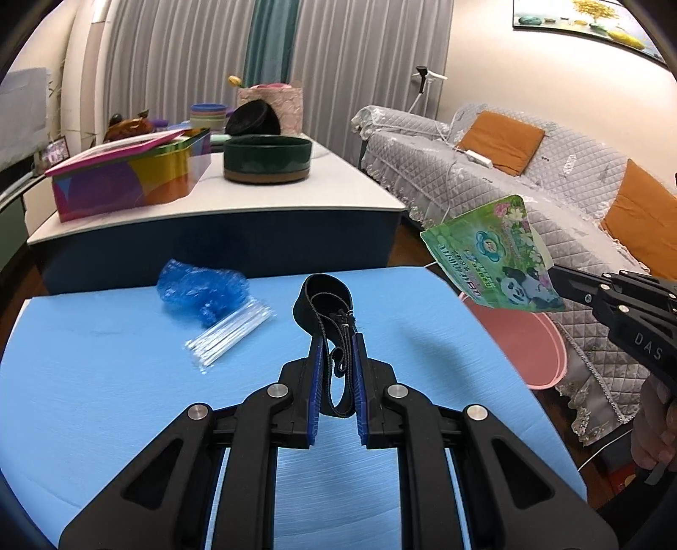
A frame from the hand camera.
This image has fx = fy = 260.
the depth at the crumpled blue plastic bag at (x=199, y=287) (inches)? around 9.6 in
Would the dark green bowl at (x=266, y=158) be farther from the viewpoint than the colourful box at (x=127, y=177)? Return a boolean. true
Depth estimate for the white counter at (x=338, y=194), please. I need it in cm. around 34.6 cm
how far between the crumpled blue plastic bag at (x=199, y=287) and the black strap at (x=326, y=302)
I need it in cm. around 17.5 cm
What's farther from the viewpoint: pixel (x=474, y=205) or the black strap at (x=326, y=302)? pixel (x=474, y=205)
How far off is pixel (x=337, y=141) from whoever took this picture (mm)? around 2001 mm
